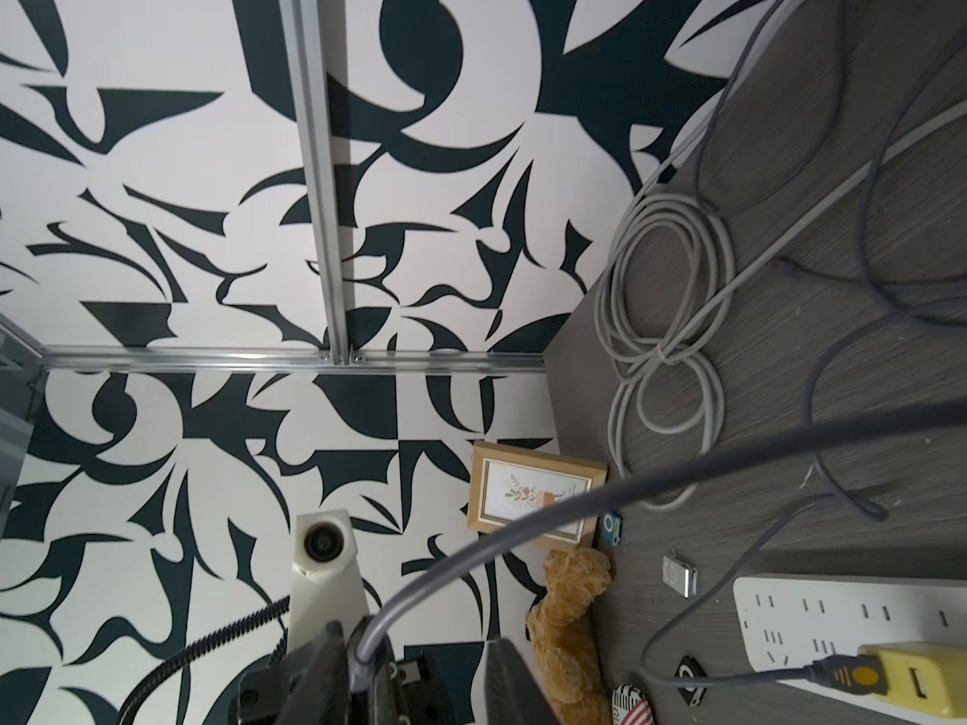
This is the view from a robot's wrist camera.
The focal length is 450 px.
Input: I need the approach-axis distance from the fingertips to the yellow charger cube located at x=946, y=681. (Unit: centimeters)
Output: Estimated 7.9 cm.
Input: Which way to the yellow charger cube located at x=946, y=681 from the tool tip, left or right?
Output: right
